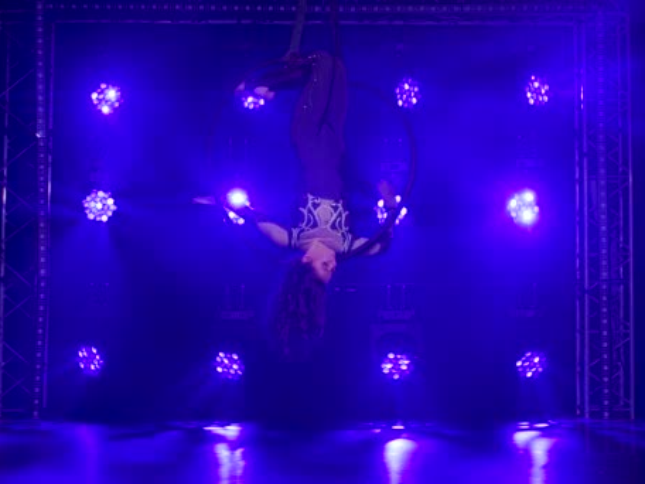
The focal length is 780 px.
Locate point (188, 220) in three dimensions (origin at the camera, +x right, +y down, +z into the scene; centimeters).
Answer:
(-127, -21, 743)

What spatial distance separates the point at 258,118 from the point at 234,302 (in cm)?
176

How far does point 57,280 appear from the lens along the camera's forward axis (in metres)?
7.42

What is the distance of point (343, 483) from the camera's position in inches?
191

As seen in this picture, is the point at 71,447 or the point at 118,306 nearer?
the point at 71,447

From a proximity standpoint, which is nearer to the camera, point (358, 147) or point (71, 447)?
point (71, 447)

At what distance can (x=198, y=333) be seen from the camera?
7376 mm

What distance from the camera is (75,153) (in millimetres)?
7471

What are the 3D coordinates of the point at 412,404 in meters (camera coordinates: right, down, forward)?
(0.85, 1.53, 7.39)

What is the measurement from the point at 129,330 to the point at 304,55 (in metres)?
3.65

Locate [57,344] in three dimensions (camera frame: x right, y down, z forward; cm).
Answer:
(-252, 97, 740)

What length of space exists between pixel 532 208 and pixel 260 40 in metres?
3.04

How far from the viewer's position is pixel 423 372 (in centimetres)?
740

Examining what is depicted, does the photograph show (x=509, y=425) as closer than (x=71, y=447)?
No

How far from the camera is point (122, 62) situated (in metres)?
7.47

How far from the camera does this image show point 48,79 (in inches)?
291

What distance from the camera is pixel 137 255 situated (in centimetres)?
740

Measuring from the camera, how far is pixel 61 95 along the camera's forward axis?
747 centimetres

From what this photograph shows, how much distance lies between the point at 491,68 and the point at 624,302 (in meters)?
2.56

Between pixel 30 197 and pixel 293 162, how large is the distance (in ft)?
8.39

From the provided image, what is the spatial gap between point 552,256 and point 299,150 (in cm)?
348
